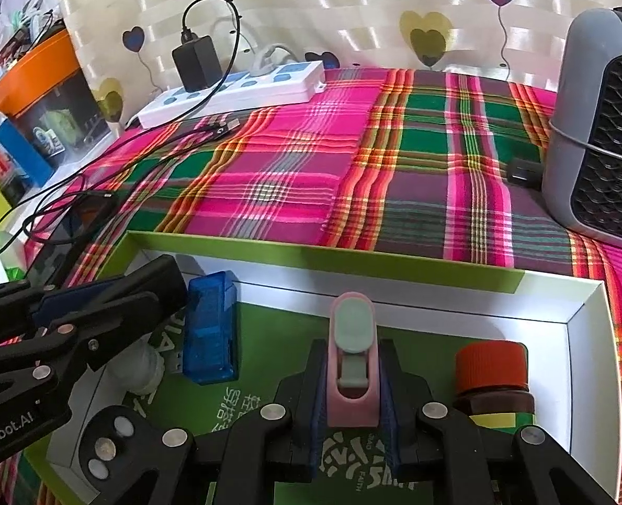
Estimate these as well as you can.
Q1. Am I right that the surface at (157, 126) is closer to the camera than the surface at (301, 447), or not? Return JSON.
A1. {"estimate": false}

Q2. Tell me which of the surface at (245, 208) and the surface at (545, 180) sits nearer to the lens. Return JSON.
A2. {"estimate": "surface at (545, 180)"}

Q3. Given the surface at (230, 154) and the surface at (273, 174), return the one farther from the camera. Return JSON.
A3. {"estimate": "surface at (230, 154)"}

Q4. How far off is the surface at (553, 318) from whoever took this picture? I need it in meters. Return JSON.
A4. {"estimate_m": 0.111}

